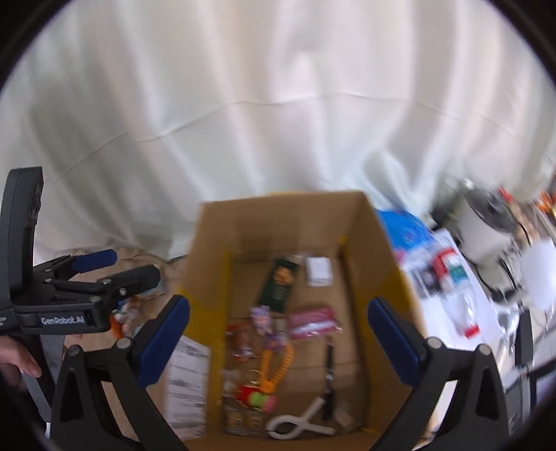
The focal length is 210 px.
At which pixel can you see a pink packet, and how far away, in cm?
(313, 321), 31.7 cm

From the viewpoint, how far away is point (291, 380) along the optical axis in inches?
10.54

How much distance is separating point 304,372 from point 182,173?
1.239 ft

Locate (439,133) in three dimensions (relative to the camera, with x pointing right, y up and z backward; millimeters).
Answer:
(331, 202, -309)

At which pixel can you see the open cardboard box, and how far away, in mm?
(215,250), 333 mm

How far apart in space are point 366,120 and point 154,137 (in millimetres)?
346

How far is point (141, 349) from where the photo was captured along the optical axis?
0.213 ft

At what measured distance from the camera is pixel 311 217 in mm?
336

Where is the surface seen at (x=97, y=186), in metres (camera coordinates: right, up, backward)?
(-0.361, 0.091, -0.311)

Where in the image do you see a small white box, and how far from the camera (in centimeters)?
(319, 271), 36.6 centimeters

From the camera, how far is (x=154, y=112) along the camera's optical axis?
9.44 inches

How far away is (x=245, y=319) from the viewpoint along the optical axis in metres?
0.33

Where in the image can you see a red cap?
[472, 332]

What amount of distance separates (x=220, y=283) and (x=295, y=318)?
0.13 metres

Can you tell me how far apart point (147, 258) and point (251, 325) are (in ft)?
0.96

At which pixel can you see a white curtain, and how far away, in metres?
(278,103), 0.282 metres

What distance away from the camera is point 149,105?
0.750 ft

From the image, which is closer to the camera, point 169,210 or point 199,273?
point 199,273

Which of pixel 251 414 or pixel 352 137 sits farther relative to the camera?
pixel 352 137

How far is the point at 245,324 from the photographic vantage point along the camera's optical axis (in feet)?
1.07

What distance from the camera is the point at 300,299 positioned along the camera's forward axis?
0.35m

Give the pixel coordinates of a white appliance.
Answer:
(487, 226)
